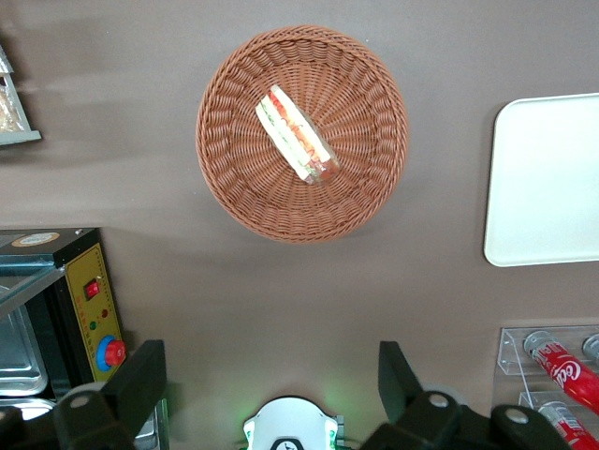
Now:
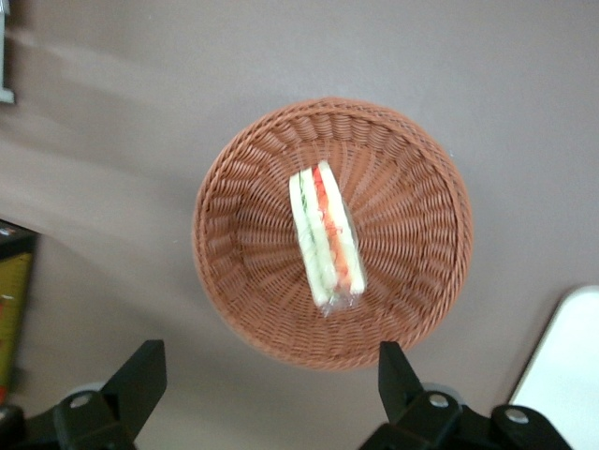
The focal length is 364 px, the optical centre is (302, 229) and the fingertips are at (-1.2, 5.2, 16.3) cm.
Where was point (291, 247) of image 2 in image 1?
[278, 159]
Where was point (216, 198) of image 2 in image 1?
[210, 144]
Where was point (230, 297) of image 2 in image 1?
[250, 212]
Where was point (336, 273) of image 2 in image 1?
[307, 153]
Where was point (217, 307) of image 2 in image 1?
[243, 221]
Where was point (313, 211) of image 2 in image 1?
[278, 122]
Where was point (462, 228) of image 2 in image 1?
[390, 91]
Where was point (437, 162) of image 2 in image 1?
[352, 48]
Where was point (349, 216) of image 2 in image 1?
[308, 117]
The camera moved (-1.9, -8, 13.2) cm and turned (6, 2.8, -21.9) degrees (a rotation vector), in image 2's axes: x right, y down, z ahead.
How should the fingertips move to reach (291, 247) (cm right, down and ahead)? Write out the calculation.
Same point in image 1: (278, 159)
Lens distortion: small
Corrected for the turn = (278, 159) rotated by (-6, -2.8, 21.9) degrees = (281, 190)
Shift in y = 190 − 247 = -57 px
Pixels from centre = 190 − 229 = -39 px
Depth = (focal length × move down − pixels from centre × move ahead) / shift = (364 × (-8) − (-39) × 13.2) / (-57) = (-2912 − (-514.8)) / (-57) = -2397.2 / (-57) = 42.1 cm
Right of the camera = (x − centre x) × depth / focal length = (291 − 302) × 42.1 / 364 = -1.3 cm
Down from the camera = (y − centre y) × depth / focal length = (247 − 229) × 42.1 / 364 = 2.1 cm
Offset = (right, down, depth) − fingertips = (-1.3, 2.1, 42.1) − (-1.2, 5.2, 16.3) = (-0.1, -3.1, 25.8) cm
Between the fingers? no
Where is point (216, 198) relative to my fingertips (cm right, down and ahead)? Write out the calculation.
Same point in image 1: (210, 144)
Lens distortion: small
Corrected for the turn = (210, 144) rotated by (-6, -2.8, 21.9) degrees = (225, 151)
Shift in y = 151 − 198 = -47 px
Pixels from centre = 151 − 229 = -78 px
Depth = (focal length × move down − pixels from centre × move ahead) / shift = (364 × (-8) − (-78) × 13.2) / (-47) = (-2912 − (-1029.6)) / (-47) = -1882.4 / (-47) = 40.1 cm
Right of the camera = (x − centre x) × depth / focal length = (216 − 302) × 40.1 / 364 = -9.5 cm
Down from the camera = (y − centre y) × depth / focal length = (198 − 229) × 40.1 / 364 = -3.4 cm
Offset = (right, down, depth) − fingertips = (-9.5, -3.4, 40.1) − (-1.2, 5.2, 16.3) = (-8.3, -8.6, 23.8) cm
Between the fingers? no
